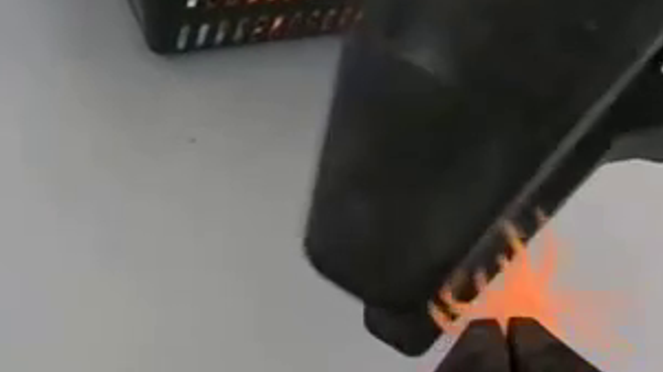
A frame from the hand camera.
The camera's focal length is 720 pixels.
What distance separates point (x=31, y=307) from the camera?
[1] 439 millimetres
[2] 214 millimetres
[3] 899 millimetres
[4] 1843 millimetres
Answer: [2]
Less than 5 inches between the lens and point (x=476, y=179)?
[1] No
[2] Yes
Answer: [2]
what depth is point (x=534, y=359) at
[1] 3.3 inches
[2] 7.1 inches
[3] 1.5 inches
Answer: [1]
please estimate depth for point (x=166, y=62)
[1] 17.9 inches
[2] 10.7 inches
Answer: [2]
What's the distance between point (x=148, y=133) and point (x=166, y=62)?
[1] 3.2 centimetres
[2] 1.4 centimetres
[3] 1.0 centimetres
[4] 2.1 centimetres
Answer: [1]
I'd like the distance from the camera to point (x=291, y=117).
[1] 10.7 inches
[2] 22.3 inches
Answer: [1]
